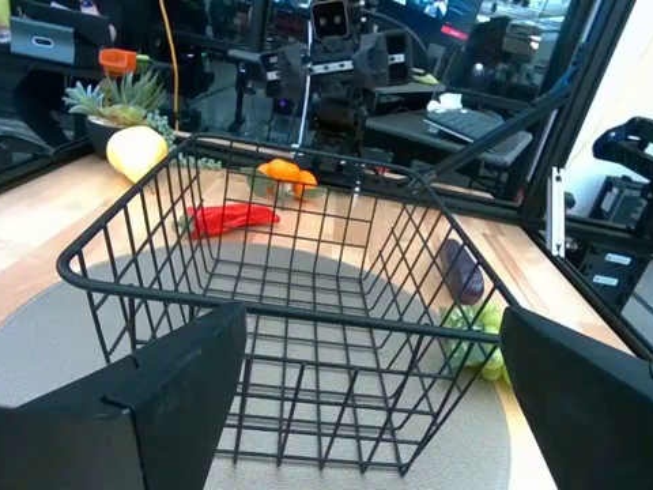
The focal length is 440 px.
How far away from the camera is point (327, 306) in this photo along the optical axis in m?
0.44

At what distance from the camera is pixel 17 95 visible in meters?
2.63

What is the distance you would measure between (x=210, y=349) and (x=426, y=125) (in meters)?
1.16

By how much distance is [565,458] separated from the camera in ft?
0.27

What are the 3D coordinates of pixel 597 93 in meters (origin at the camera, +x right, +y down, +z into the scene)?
(0.441, -0.247, 0.703)

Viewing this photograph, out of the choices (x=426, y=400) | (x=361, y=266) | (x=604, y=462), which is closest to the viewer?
(x=604, y=462)

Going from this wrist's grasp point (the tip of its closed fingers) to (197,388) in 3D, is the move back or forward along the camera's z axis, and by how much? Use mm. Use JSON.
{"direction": "back", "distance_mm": 34}

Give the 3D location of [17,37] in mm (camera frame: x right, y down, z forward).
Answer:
(-1343, -901, 1931)

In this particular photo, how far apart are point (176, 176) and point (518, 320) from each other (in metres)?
0.64

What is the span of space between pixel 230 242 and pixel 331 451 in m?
0.30

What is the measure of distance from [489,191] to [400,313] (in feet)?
1.94

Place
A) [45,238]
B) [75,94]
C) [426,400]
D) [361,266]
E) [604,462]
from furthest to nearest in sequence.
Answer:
1. [75,94]
2. [361,266]
3. [45,238]
4. [426,400]
5. [604,462]

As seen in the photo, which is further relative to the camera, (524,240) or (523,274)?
(524,240)

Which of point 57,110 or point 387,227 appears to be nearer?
point 387,227

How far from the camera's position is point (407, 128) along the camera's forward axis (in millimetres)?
1069

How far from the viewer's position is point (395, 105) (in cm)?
126.9

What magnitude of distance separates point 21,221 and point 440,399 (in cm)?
45.7

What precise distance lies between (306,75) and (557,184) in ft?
1.53

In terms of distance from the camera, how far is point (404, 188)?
0.78 m

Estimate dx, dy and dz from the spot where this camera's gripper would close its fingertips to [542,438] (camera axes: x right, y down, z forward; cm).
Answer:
(3.3, 2.0, -1.9)

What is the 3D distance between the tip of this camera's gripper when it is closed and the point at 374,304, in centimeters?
34.9

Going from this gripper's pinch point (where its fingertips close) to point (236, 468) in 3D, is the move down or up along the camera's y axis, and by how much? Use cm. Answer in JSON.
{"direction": "down", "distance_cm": 11.3}

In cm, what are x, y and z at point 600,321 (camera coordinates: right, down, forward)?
(32.4, 9.1, 50.9)

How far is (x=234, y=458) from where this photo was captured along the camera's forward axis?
26.3cm

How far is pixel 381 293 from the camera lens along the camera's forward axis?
460 mm

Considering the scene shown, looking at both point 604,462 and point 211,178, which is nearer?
point 604,462

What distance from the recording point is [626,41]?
67.0 centimetres
